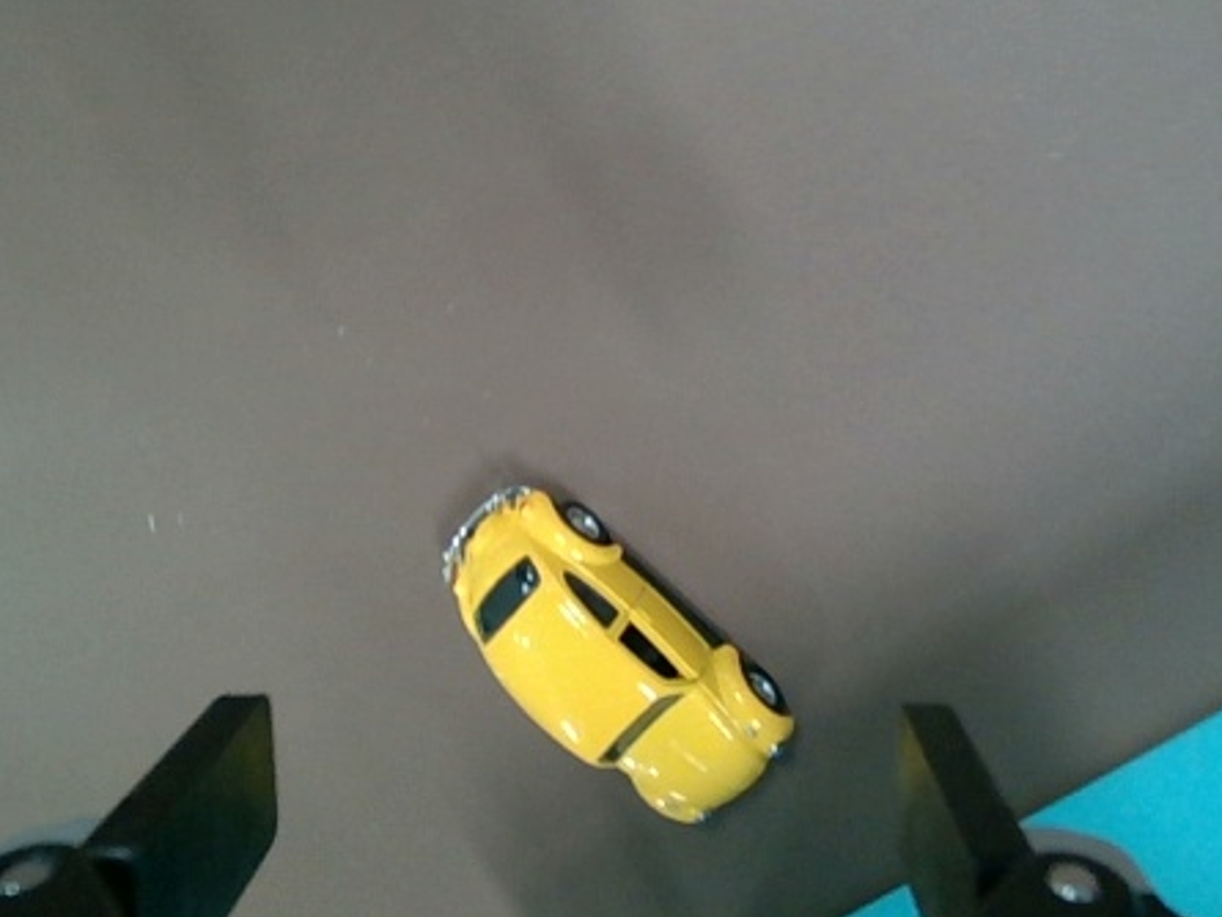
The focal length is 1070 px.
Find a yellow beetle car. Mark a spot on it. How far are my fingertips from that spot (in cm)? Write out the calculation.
Where the fingertips would meet: pixel (595, 726), depth ≈ 16.4 cm
Yellow beetle car: pixel (621, 649), depth ≈ 28.0 cm
Ahead = object depth - fingertip depth = 28.0 - 16.4 = 11.6 cm
Right of the fingertips ≈ -0.1 cm
Down from the fingertips ≈ 2.2 cm
Distance = sqrt(ahead^2 + right^2 + down^2) = sqrt(11.6^2 + (-0.1)^2 + 2.2^2) = 11.8 cm
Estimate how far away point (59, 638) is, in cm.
35.8
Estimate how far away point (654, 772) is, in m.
0.292
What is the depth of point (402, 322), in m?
0.314
